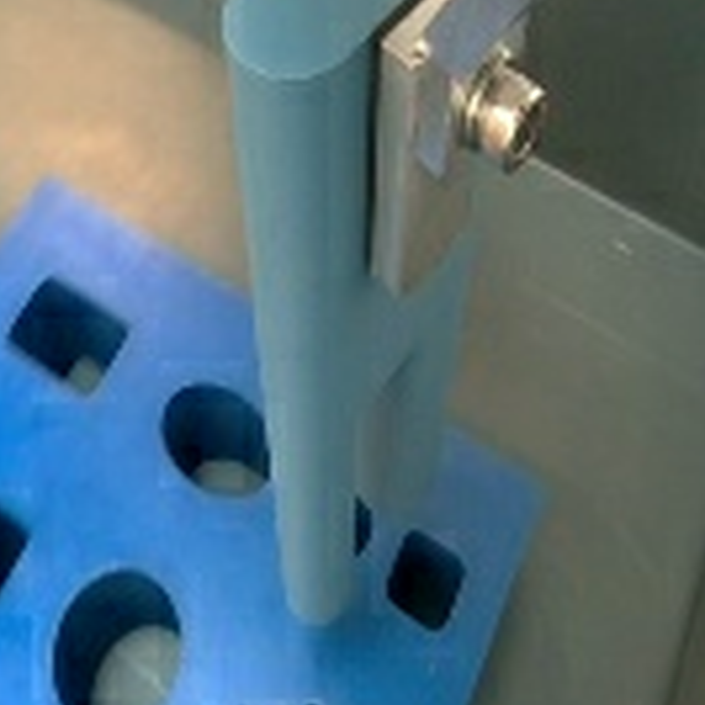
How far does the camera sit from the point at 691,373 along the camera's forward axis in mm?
377

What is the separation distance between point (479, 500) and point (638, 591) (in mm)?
87

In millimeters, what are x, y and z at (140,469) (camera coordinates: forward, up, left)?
(299, -32, 78)

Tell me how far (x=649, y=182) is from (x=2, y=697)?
325 mm

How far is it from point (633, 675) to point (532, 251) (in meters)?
0.154

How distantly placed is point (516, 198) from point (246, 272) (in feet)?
0.449

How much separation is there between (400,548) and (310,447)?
0.406 feet

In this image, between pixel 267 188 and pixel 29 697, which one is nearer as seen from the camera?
pixel 267 188

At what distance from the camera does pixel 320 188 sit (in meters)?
0.127

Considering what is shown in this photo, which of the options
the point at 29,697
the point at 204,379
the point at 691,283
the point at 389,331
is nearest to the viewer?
the point at 389,331

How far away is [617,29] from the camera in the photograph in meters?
0.375

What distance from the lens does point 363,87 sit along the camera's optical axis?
0.391ft

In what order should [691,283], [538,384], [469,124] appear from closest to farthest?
[469,124] → [538,384] → [691,283]

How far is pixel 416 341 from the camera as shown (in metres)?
0.184

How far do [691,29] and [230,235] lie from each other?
21.8cm

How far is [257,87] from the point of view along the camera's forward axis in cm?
11.4

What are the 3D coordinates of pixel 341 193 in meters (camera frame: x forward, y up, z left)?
(0.130, 0.019, 0.002)

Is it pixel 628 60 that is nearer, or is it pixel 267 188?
pixel 267 188

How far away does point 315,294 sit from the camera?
0.469ft

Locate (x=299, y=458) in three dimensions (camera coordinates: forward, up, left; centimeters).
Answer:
(17.8, -1.7, 1.2)

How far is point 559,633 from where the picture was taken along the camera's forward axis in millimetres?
329

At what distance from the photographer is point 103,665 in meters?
0.318

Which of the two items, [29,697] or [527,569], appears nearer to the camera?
[29,697]
